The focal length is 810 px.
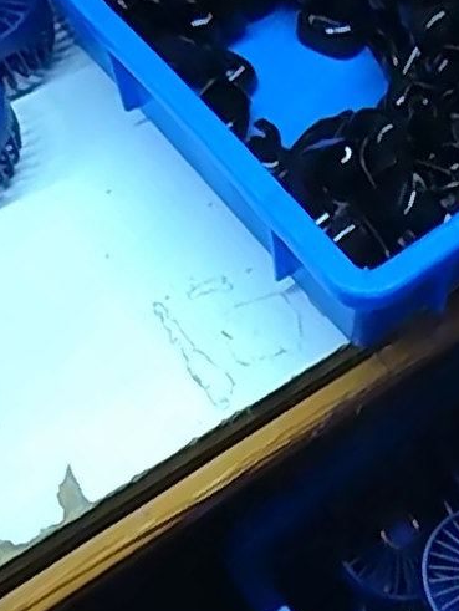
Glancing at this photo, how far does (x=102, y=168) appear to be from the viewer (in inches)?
18.82

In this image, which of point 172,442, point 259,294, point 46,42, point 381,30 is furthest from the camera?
point 46,42

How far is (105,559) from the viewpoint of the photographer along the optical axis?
385 mm

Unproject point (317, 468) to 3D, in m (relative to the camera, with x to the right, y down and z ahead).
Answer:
(0.061, 0.112, 0.554)

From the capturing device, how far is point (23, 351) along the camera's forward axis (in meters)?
0.418

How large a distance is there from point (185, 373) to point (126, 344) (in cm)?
3.5

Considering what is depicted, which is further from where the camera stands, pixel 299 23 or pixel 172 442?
pixel 299 23

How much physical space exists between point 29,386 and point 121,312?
5.6cm

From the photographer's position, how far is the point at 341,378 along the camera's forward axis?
1.347ft

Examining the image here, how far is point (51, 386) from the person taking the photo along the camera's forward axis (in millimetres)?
405

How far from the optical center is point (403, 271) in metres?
0.326

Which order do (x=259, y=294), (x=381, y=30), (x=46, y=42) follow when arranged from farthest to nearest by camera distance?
(x=46, y=42) > (x=381, y=30) > (x=259, y=294)

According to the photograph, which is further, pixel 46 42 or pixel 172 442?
pixel 46 42

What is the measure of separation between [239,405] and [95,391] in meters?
0.070

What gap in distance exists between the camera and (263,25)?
516 millimetres

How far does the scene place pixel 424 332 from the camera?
42.1cm

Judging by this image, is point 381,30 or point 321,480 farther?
point 321,480

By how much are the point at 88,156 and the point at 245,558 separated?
0.276 m

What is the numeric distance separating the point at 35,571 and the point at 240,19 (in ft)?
1.107

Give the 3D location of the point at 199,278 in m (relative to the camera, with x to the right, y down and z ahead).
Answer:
(-0.015, -0.014, 0.428)

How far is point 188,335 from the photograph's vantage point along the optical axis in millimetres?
413

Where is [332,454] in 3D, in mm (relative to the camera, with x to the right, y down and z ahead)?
(71, 102, 554)

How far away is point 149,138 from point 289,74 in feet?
0.317
